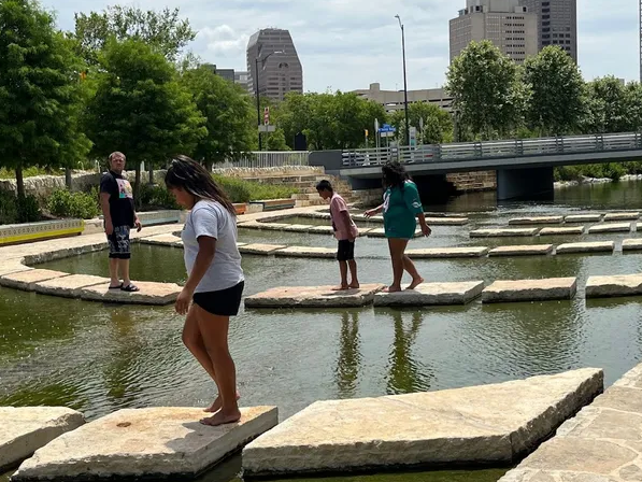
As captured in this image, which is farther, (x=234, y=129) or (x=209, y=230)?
(x=234, y=129)

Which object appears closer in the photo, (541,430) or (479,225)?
(541,430)

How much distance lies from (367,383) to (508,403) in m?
1.61

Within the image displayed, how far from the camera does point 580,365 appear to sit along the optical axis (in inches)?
277

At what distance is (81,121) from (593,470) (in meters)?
26.6

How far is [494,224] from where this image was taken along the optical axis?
24513mm

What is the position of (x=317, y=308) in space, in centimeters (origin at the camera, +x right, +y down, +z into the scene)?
(-4, 80, 1027)

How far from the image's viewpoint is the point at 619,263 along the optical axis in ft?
44.2

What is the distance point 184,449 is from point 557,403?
7.44 ft

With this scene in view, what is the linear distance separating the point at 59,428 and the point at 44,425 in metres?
0.12

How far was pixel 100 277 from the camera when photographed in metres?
13.2

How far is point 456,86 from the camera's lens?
65993 millimetres

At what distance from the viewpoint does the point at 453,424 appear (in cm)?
497

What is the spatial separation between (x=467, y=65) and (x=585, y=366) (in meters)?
60.6

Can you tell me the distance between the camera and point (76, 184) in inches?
1131

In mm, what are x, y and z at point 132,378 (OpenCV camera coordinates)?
(-1593, 1161, 7207)

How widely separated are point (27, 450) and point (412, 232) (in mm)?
5850

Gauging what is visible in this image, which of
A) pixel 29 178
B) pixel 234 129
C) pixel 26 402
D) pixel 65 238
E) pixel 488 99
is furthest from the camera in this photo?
pixel 488 99

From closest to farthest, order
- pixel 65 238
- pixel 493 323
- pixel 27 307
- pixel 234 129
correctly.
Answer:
pixel 493 323 → pixel 27 307 → pixel 65 238 → pixel 234 129

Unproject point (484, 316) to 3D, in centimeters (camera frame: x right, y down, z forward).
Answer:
(176, 82, 932)

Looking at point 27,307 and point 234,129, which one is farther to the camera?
point 234,129

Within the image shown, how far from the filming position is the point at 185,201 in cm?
520

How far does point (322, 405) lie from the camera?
18.1 feet
